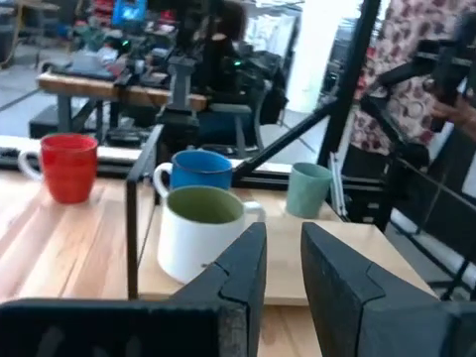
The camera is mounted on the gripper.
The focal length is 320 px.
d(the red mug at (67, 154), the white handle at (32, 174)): 149 millimetres.
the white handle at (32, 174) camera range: 604 millimetres.
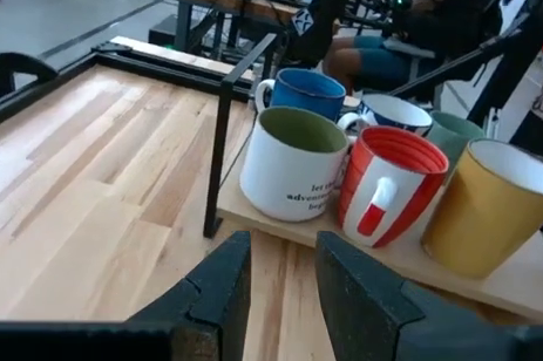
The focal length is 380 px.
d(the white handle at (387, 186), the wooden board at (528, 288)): 217 millimetres.
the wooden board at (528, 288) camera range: 397 millimetres.
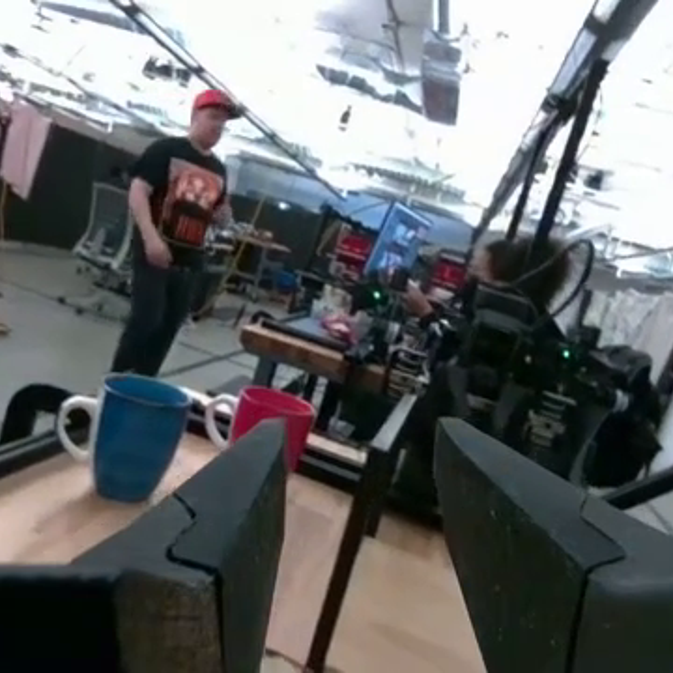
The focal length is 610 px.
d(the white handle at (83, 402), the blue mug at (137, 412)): 61 millimetres.
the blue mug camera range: 541 millimetres.
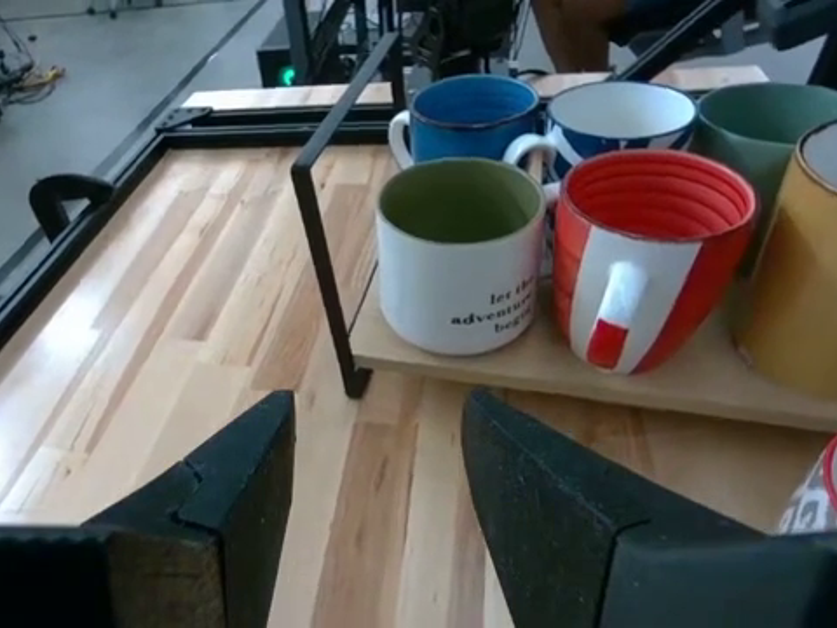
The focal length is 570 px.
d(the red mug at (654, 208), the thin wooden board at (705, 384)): 104 millimetres.
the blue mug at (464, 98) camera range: 399 millimetres.
